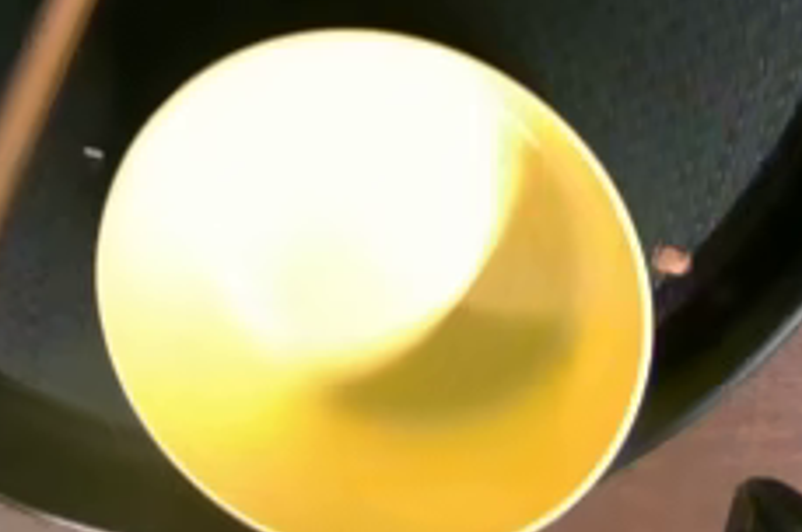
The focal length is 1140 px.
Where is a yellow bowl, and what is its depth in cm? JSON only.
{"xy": [369, 271], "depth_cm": 28.5}
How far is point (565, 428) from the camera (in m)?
0.249
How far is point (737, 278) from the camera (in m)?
0.256
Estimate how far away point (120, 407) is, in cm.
32.3
